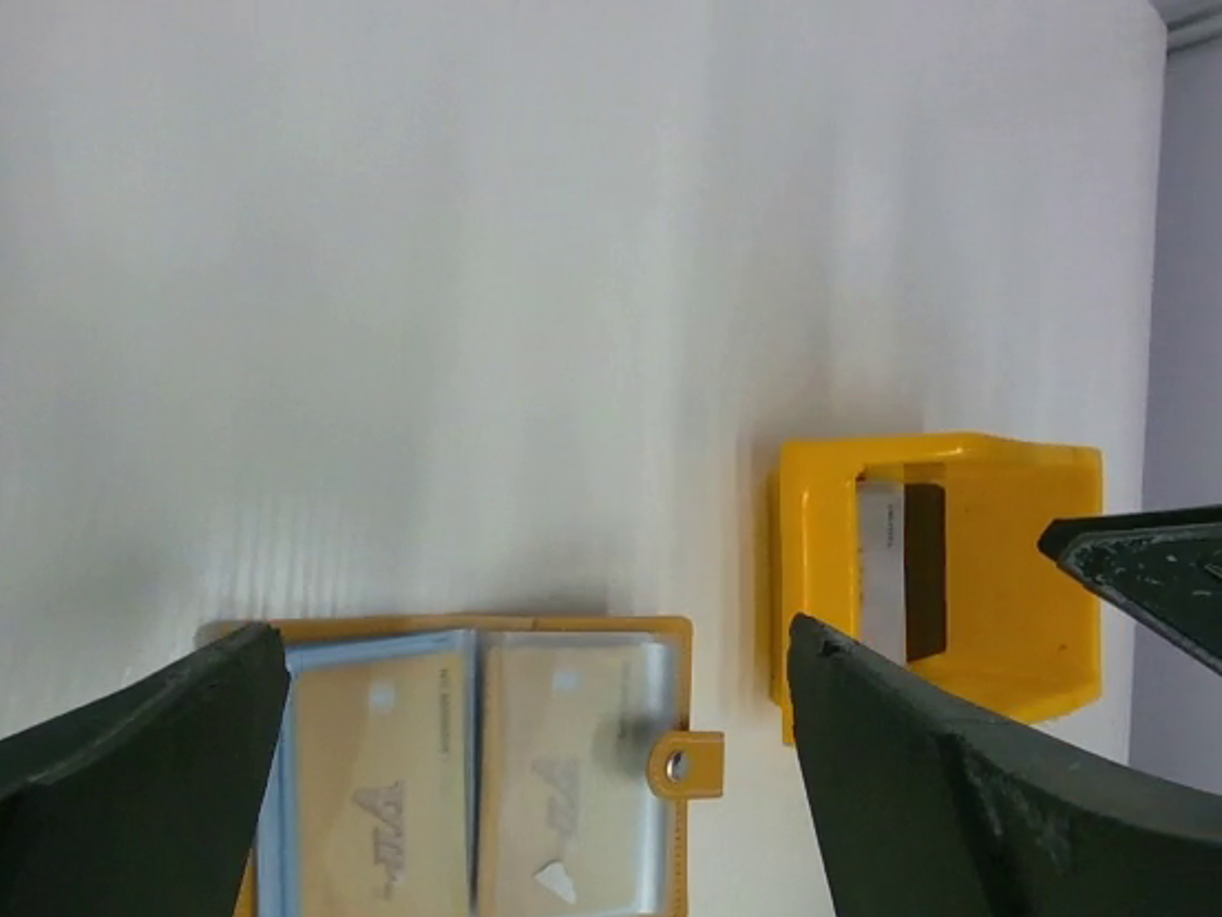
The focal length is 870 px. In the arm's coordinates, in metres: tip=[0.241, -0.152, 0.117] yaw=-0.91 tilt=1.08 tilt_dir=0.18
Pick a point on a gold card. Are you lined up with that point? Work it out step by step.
Gold card: pixel (378, 728)
Spot straight below the gripper: (277, 615)
Gap right in the image ≈ 0.025 m
Gap up in the image ≈ -0.031 m
Image right, in the arm's axes = (cos(yaw), sin(yaw)) = (cos(-0.91), sin(-0.91)) = (0.614, -0.790)
Image up, in the arm's axes = (-sin(yaw), cos(yaw)) = (0.790, 0.614)
Move = gap right · image right + gap up · image up = 0.025 · (0.614, -0.790) + (-0.031) · (0.790, 0.614) = (-0.009, -0.039) m
Goal = tip + move = (0.241, -0.152) + (-0.009, -0.039) = (0.232, -0.191) m
Distance to move = √((-0.009)² + (-0.039)²) = 0.040 m
Lined up (within 0.02 m)? 0.040 ≥ 0.02, so no
